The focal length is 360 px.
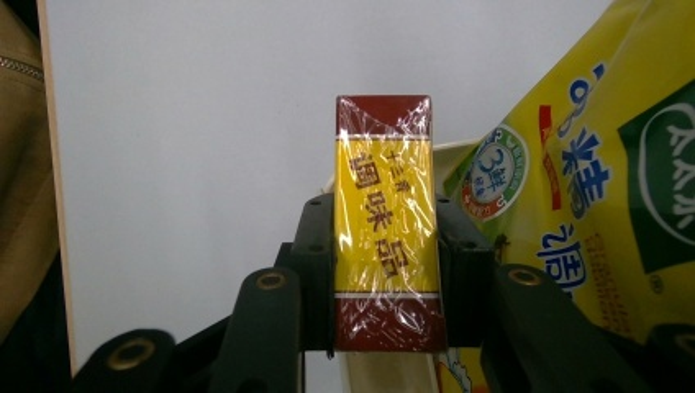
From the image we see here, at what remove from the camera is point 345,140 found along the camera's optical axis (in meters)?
0.092

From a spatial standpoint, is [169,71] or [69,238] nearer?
[69,238]

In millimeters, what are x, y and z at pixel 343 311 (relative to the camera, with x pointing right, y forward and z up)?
(-1, 80, -26)

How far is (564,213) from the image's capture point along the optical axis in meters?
0.105

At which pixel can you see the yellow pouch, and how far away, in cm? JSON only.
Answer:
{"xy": [605, 189], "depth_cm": 8.1}

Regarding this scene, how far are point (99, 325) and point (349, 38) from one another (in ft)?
0.799

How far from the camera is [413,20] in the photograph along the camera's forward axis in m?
0.259

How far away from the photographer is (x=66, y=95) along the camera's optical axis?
230 mm

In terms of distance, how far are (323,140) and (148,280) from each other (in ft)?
0.456

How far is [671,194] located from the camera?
64 mm

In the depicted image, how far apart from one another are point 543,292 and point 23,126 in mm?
331

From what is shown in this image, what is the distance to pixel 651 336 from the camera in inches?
2.16

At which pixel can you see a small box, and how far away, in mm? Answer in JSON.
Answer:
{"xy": [382, 221], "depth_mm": 86}

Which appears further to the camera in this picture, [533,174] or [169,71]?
[169,71]

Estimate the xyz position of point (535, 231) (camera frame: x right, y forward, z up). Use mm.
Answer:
(63, 118, -11)

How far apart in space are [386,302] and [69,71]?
0.267 m

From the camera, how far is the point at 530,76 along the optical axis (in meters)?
0.258

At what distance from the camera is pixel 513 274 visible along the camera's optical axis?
7.1 cm

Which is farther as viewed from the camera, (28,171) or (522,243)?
(28,171)
